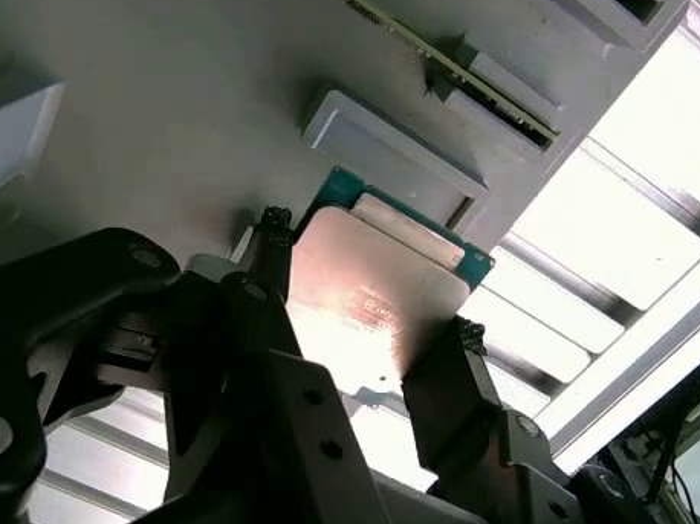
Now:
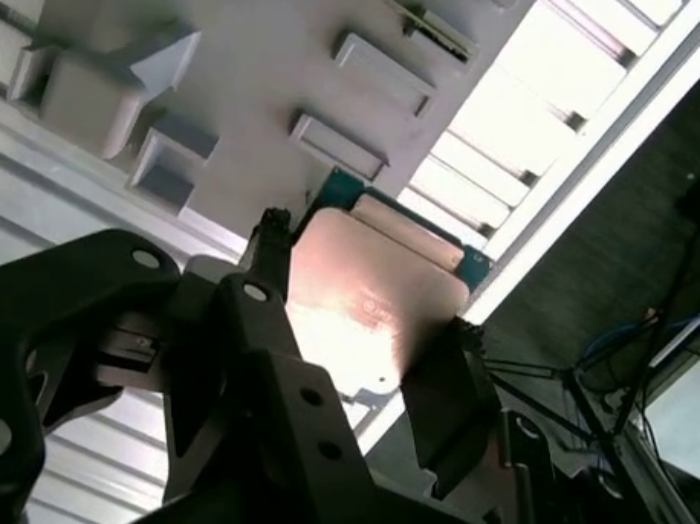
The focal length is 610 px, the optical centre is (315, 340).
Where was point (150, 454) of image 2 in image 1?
out of view
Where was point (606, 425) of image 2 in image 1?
[635, 486]
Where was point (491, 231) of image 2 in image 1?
[557, 386]
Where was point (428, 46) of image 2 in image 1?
[478, 116]
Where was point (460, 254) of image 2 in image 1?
moved
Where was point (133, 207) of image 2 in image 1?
out of view
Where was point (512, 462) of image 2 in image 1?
on the gripper
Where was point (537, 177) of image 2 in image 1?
[637, 312]
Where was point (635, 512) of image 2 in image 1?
on the gripper
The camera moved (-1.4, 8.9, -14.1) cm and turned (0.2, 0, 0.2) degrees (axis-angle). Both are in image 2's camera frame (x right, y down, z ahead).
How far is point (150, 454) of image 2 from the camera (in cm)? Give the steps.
In image 1: out of view, so can't triangulate
Depth ~ 49.5 cm
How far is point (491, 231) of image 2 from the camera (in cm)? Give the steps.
In image 1: (557, 386)
Lens distortion: small
Corrected for the turn = (557, 386) rotated by (-0.2, 0, -0.2) degrees = (557, 387)
Parallax in y = 387 - 231 = 156 px
Pixels from centre = 387 - 340 = 47 px
Depth = (focal length * move down - pixels from centre * move ahead) / parallax = (610 * 8.9 - 47 * (-14.1)) / 156 = (5429 - (-662.7)) / 156 = 6091.7 / 156 = 39.0 cm
